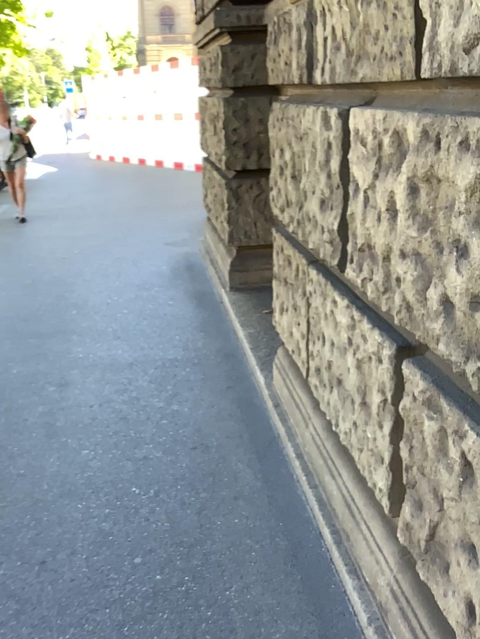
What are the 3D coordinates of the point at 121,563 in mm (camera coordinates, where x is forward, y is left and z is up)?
(2208, 367, -756)

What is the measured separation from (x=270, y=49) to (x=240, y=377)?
5.23 ft

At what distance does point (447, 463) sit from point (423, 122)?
2.09 feet

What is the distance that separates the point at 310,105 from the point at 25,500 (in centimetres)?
170

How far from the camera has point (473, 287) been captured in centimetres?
119

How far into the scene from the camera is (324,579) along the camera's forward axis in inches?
81.2

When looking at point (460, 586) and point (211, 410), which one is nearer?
point (460, 586)

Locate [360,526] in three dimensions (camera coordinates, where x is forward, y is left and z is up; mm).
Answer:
(2000, -335, -577)

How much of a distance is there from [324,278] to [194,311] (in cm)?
256

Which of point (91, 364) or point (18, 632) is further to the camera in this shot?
point (91, 364)

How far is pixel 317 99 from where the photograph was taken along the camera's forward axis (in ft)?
7.05

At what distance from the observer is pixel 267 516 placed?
2.39 meters

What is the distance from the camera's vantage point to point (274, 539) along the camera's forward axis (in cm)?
227

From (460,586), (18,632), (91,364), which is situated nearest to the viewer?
(460,586)

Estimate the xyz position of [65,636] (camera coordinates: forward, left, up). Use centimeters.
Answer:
(192, 47, -86)

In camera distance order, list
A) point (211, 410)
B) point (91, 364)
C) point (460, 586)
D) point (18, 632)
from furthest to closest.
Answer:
point (91, 364) > point (211, 410) > point (18, 632) > point (460, 586)

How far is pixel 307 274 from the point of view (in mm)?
2398

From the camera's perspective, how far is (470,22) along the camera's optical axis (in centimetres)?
114

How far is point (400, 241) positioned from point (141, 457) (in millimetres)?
1674

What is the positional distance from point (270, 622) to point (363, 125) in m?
1.31

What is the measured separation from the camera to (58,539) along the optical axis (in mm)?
2340

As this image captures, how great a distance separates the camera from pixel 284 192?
264 centimetres
